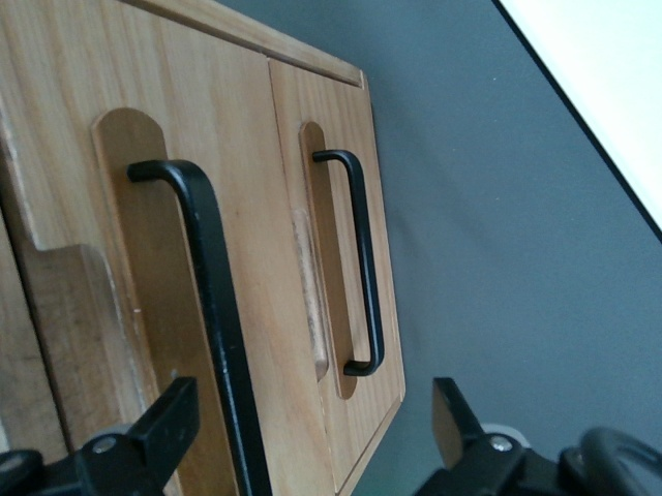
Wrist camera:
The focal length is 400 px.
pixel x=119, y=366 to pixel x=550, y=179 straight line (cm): 33.8
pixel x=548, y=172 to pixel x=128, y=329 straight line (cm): 33.1
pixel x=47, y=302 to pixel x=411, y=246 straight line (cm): 32.5
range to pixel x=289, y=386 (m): 0.245
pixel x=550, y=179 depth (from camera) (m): 0.335
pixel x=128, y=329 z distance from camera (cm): 15.0
